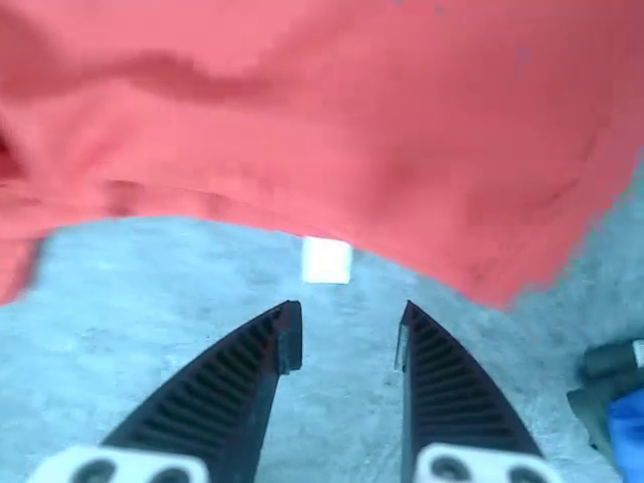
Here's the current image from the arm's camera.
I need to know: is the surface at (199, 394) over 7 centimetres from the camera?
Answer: Yes
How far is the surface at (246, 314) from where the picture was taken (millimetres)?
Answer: About 188 millimetres
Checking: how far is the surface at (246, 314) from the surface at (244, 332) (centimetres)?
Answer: About 7.6 centimetres
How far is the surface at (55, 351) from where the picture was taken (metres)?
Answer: About 0.204 metres
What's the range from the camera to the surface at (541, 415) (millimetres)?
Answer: About 207 millimetres
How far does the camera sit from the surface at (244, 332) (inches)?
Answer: About 4.5 inches
